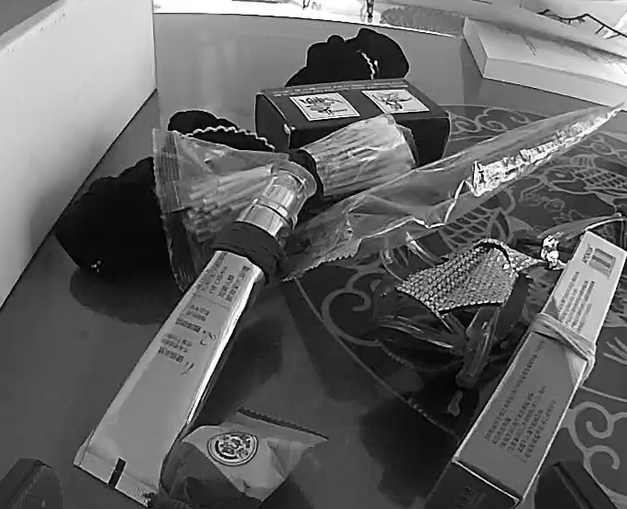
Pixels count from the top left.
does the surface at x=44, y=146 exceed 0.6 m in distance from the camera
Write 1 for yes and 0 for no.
0
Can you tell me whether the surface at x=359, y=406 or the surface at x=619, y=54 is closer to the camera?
surface at x=359, y=406
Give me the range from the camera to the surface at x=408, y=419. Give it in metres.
0.196
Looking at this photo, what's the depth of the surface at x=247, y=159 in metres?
0.245
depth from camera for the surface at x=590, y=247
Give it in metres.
0.218
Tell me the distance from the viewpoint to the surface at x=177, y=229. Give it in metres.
0.229
